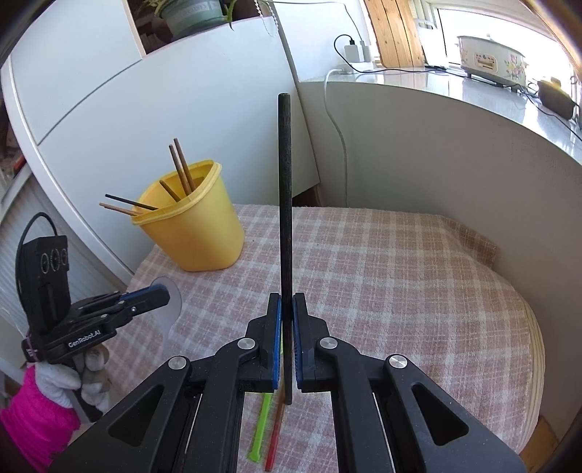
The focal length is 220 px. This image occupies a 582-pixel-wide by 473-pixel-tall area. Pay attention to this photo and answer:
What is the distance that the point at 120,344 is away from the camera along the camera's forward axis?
27.7cm

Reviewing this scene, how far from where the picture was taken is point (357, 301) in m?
0.251

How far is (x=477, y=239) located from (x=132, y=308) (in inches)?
18.17

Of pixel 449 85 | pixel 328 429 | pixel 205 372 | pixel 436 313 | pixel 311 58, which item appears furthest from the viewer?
pixel 311 58

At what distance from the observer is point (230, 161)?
50.8 cm

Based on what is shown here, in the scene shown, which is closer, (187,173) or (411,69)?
(187,173)

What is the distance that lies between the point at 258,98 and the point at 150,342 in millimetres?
539

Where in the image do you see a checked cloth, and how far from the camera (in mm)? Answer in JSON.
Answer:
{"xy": [382, 277], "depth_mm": 264}

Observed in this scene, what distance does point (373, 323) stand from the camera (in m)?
0.227

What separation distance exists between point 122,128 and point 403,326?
1.933 ft

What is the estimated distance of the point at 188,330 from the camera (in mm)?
277

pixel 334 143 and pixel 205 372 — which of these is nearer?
pixel 205 372

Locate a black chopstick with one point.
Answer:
[284, 204]

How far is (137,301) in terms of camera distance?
0.169 metres

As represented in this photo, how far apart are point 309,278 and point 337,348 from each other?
21.9 cm

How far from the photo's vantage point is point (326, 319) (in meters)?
0.245

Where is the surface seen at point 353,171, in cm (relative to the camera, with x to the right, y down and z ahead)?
(15.3, -16.2, 48.9)

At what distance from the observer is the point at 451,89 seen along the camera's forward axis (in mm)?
229

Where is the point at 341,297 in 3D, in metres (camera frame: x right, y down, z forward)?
(0.065, 0.068, 0.261)
